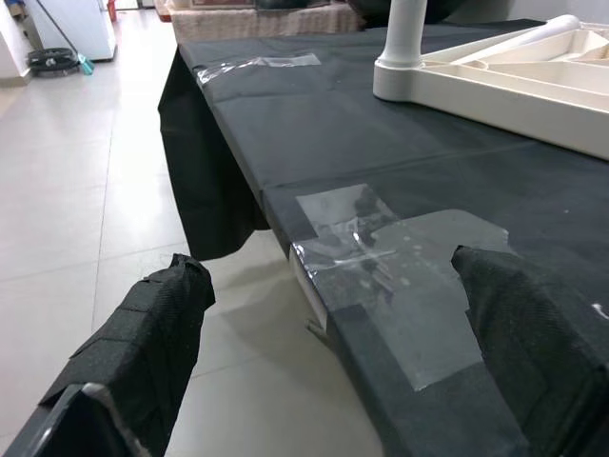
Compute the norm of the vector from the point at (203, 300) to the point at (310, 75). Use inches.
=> 18.4 in
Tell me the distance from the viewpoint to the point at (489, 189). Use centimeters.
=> 28.5 cm
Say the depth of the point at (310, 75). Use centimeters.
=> 51.3 cm
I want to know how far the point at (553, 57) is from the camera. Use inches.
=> 23.0 in
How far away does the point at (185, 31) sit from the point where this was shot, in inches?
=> 41.9 in
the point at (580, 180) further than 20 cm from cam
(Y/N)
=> Y
